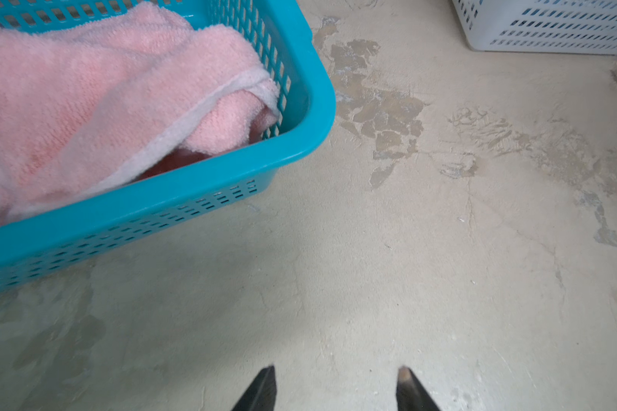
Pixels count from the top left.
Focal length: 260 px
Lining my fingers up with the plain pink towel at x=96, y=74 takes a sideways move of 12.9 cm left.
Lining my fingers up with the teal basket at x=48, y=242 takes a sideways move of 10.0 cm left.
Only counting the approach direction, the plain pink towel is forward of the fingertip plane by 9.6 cm.
The gripper's remaining advance to be level with the teal basket is 1.5 cm.
